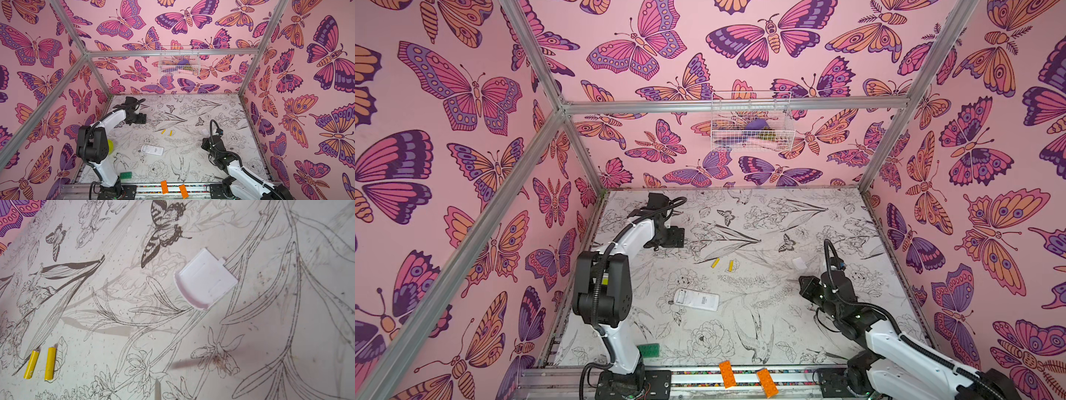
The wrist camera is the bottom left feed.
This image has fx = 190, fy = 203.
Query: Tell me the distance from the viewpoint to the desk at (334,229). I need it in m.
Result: The camera is 0.134 m from the desk at (334,229).
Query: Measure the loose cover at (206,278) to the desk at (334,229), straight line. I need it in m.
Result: About 0.093 m, straight-line.
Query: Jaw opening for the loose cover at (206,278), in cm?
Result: The loose cover at (206,278): about 4.5 cm.
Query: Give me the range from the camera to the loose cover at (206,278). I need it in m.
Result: The loose cover at (206,278) sits about 0.178 m away.
